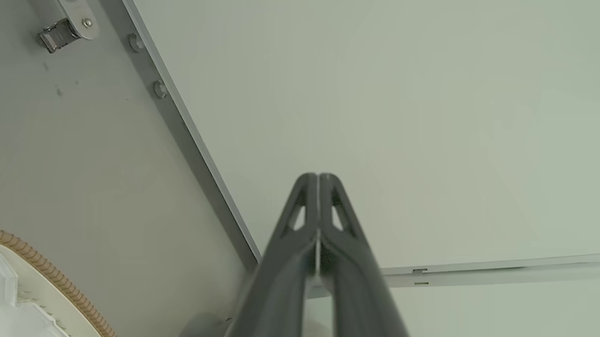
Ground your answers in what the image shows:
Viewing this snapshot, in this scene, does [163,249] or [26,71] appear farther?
[163,249]

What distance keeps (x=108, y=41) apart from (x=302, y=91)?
372 mm

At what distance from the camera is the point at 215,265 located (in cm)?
87.4

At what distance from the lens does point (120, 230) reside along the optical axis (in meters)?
0.623

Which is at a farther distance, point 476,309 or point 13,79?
point 476,309

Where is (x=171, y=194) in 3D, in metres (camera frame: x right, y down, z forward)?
(-0.271, 0.055, 0.763)

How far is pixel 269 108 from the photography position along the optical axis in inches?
27.14

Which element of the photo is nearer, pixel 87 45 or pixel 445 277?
pixel 87 45

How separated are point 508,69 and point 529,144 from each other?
0.508ft

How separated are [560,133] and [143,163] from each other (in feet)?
2.505

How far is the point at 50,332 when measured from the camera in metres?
0.395

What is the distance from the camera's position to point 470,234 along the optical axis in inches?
30.41

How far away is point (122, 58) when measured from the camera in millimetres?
682

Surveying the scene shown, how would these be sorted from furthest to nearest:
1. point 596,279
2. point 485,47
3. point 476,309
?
1. point 476,309
2. point 596,279
3. point 485,47

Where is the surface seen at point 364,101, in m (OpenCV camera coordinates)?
(0.119, -0.122, 0.643)

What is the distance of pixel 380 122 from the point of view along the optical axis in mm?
661

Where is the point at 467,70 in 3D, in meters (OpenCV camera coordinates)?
(0.278, -0.162, 0.576)

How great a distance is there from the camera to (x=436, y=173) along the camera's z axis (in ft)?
2.301

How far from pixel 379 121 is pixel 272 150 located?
0.227 m

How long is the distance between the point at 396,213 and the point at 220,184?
0.404m

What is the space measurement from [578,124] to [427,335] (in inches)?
27.37

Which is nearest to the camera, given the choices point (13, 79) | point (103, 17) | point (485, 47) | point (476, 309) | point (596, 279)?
point (13, 79)

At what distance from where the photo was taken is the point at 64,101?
1.822 ft
